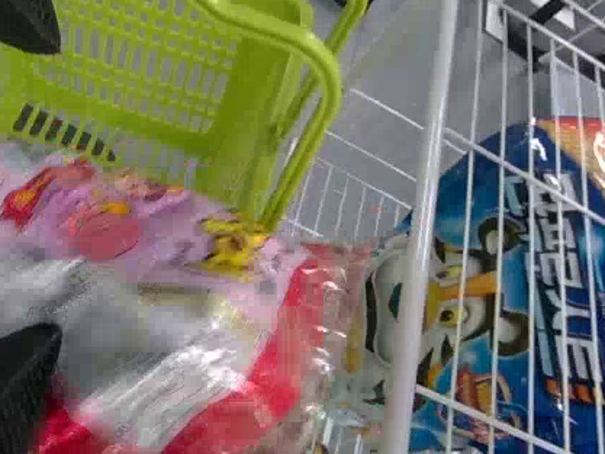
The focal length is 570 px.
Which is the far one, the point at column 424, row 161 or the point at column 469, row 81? The point at column 469, row 81 is the more distant one.
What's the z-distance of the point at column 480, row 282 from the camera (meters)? Maybe 0.447m.
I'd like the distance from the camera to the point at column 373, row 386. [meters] It's 0.480m away.
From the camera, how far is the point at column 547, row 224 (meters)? Depth: 0.428m.
